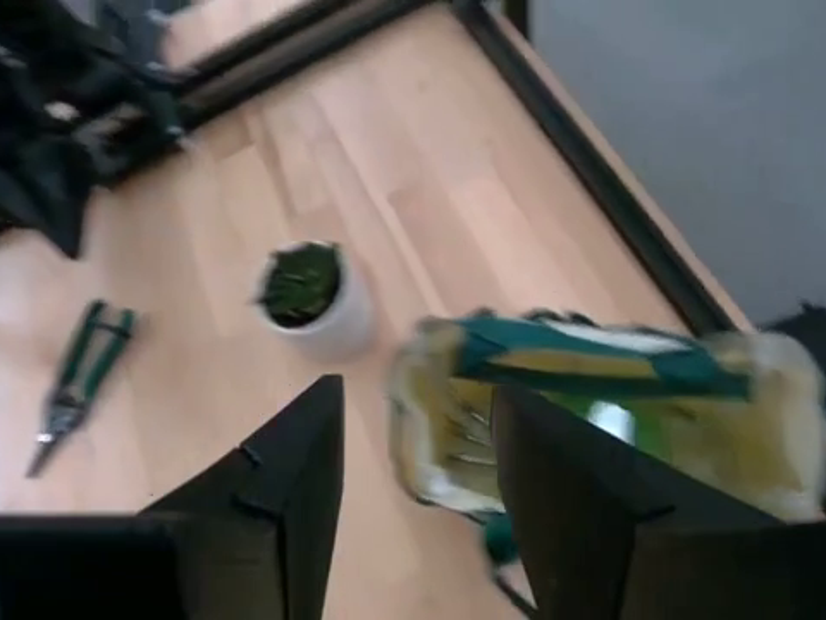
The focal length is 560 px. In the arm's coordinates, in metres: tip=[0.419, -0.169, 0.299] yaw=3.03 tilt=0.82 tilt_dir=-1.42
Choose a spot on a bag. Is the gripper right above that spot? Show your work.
Bag: pixel (711, 398)
Where the gripper would land: (509, 514)
Offset right in the image ≈ 0.095 m
Offset up in the image ≈ 0.034 m
Image right, in the arm's axes = (cos(yaw), sin(yaw)) = (cos(3.03), sin(3.03)) = (-0.994, 0.111)
Image up, in the arm's axes = (-sin(yaw), cos(yaw)) = (-0.111, -0.994)
Move = offset right × image right + offset up × image up = 0.095 × (-0.994, 0.111) + 0.034 × (-0.111, -0.994) = (-0.098, -0.023) m
Goal = tip + move = (0.419, -0.169) + (-0.098, -0.023) = (0.321, -0.192) m
Distance to move = √((-0.098)² + (-0.023)²) = 0.101 m
Lined up (within 0.02 m)? 0.101 ≥ 0.02, so no
